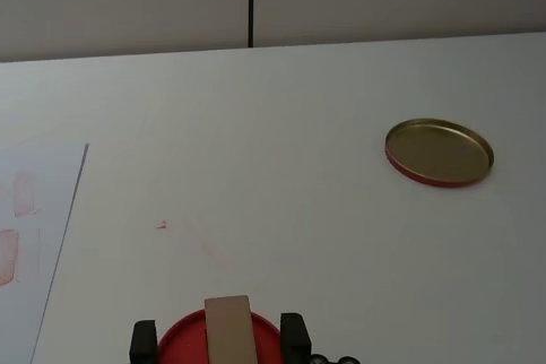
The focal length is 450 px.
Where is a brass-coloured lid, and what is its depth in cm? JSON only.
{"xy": [439, 150], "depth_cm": 28.6}
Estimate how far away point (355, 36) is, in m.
0.380
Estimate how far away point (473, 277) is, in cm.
23.1
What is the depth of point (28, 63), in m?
0.379
